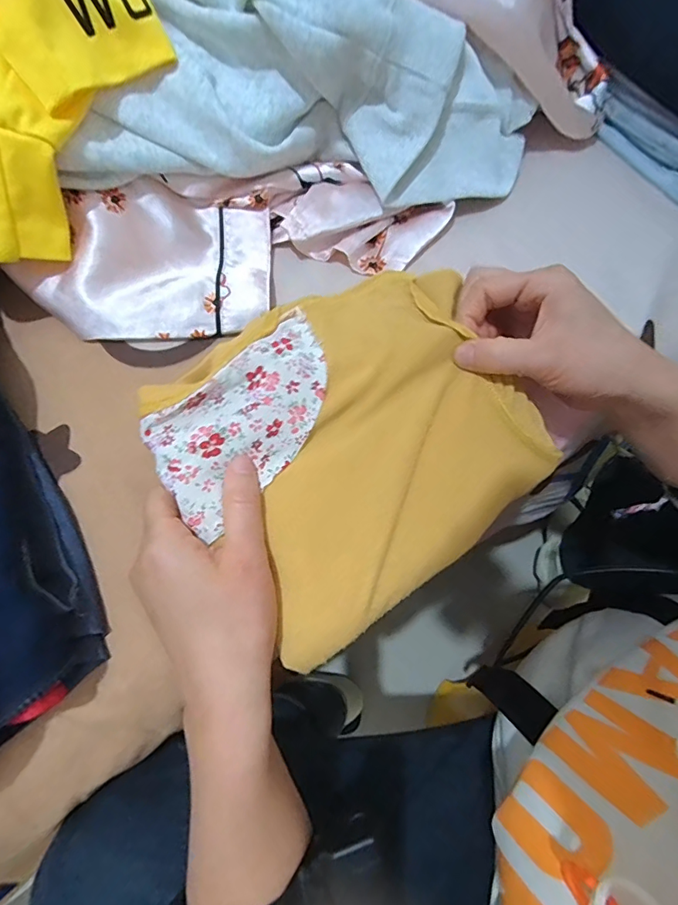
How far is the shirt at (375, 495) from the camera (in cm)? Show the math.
Edges: (155, 470), (460, 280)
True size: about 22.1 cm
Size in the image = sqrt((460 - 155)^2 + (470 - 280)^2) = 359 px
Focal length: about 450 px
Depth = focal length * true size / size in the image = 450 * 22.1 / 359 = 27.7 cm
